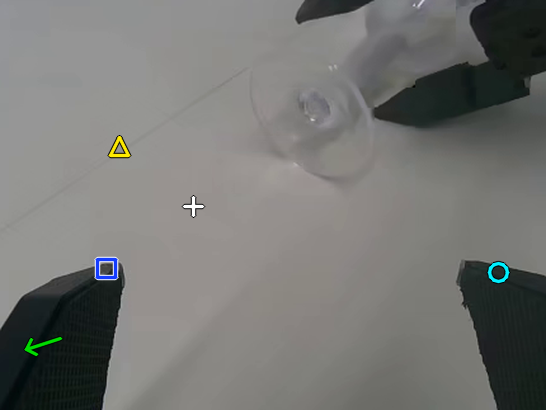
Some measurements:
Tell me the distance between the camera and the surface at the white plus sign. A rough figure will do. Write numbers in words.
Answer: twenty-five centimetres
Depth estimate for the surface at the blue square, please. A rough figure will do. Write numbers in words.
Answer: ten centimetres
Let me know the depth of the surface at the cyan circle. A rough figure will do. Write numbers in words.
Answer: nine centimetres
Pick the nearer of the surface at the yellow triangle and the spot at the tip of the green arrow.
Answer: the spot at the tip of the green arrow
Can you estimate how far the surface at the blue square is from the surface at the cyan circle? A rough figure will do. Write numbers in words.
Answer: seven centimetres
